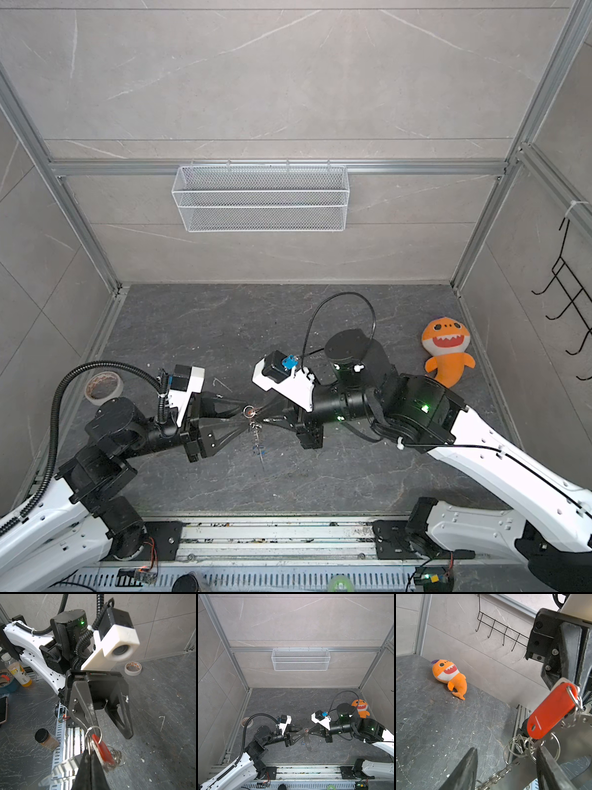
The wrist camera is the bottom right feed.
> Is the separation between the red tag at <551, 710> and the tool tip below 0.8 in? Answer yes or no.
no
